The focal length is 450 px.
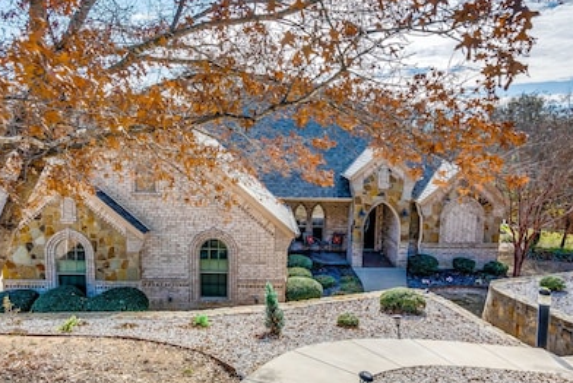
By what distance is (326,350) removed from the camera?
314 inches

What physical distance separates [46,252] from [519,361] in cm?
1273

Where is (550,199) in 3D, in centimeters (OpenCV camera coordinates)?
(1096, 34, 1935)

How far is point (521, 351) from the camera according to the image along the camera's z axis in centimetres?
901

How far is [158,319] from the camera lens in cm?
960

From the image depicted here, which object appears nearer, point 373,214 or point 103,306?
point 103,306

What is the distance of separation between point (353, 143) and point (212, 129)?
55.4 ft

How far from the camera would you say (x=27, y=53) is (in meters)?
3.44

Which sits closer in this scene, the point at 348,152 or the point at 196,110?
the point at 196,110

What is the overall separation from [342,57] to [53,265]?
39.8ft

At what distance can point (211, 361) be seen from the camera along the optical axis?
7220 millimetres

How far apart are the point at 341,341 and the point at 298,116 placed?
4.86 metres

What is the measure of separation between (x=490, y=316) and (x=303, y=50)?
42.2 ft

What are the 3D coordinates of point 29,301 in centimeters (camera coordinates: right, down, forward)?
(-746, 321, 1264)

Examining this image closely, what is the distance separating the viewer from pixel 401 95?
5.83 m

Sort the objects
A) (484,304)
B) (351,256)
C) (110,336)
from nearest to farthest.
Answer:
(110,336) → (484,304) → (351,256)

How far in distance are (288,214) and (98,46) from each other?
1286 cm

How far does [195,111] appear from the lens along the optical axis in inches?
211

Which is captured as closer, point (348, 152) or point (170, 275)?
point (170, 275)

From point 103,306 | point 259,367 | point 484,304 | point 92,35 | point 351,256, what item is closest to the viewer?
point 92,35

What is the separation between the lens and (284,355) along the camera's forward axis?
298 inches

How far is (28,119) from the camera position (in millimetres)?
4279

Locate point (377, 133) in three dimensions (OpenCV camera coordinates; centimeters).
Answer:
(118, -75, 592)
